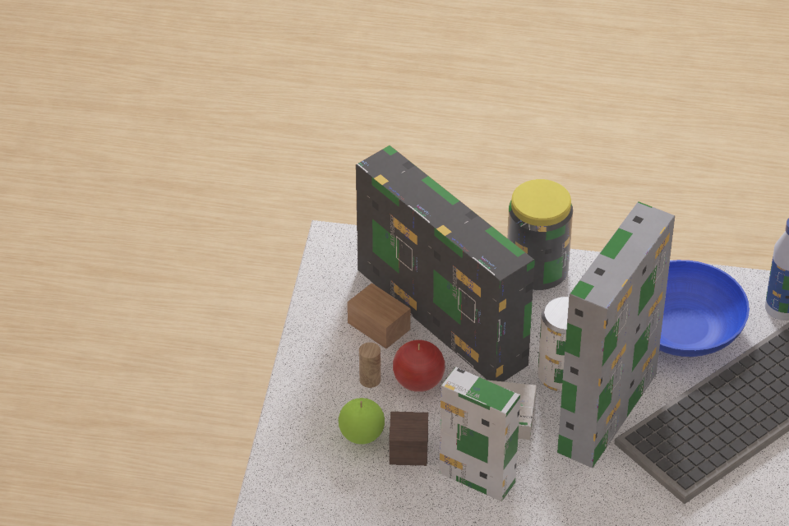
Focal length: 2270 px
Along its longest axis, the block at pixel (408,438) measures 0.2 ft.
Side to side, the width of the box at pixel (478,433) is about 0.3 ft.
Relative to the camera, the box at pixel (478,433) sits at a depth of 9.3 ft.
